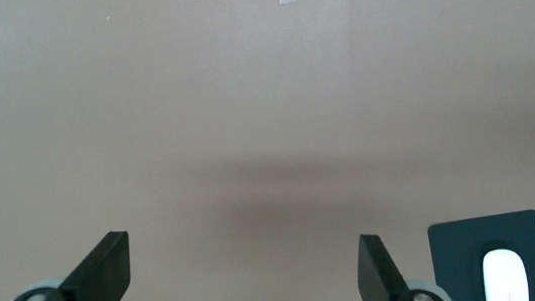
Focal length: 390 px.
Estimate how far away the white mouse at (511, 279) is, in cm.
54.4
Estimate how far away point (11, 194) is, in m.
0.636
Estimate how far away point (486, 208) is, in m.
0.573
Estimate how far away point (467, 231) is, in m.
0.576
